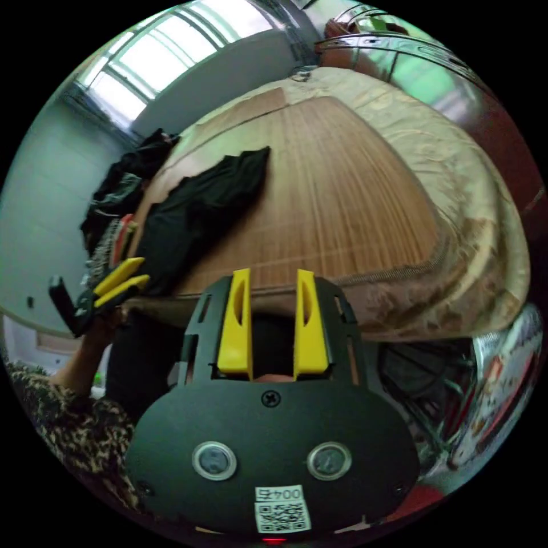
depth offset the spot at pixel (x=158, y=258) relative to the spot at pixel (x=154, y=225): -7.6 cm
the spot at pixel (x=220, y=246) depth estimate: 29.5 cm
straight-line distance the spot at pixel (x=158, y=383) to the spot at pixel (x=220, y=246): 47.1 cm
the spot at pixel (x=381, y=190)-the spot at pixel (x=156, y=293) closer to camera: The spot at pixel (x=381, y=190)
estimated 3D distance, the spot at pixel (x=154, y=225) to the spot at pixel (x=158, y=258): 18.1 cm
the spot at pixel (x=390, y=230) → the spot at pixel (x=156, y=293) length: 49.1 cm
